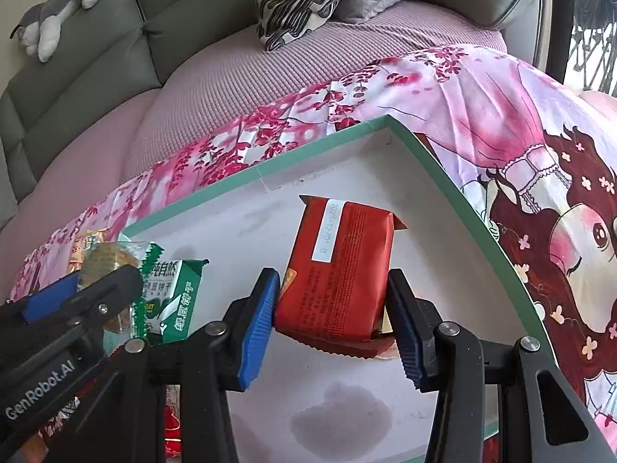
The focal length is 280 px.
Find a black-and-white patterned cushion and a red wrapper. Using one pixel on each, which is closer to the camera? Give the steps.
Black-and-white patterned cushion: pixel (306, 7), depth ~ 41.4 cm
Red wrapper: pixel (332, 294), depth ~ 10.2 cm
Depths: 10.2 < 41.4
Closer: red wrapper
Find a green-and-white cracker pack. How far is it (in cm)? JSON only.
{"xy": [172, 283], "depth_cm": 17.9}
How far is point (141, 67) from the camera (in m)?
0.721
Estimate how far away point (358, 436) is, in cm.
11.4
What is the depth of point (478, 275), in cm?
15.0
